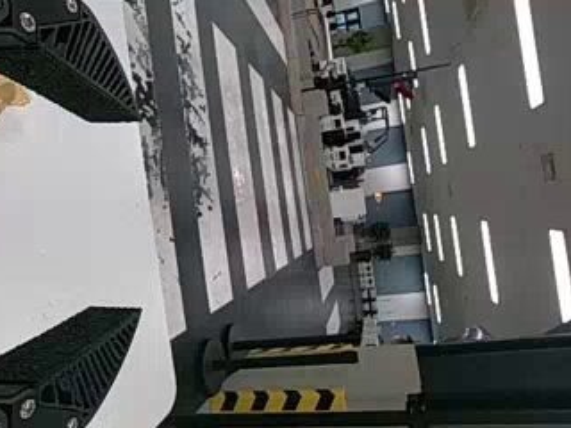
* **distance from camera to the point at [438, 327]:** 12.05 metres
* **viewer distance to the point at [170, 157]:** 2.22 metres
* **the point at [350, 307] depth value:** 11.19 metres
* **the point at [329, 400] depth (from camera):** 2.13 metres
* **range to the point at [57, 277]:** 0.42 metres
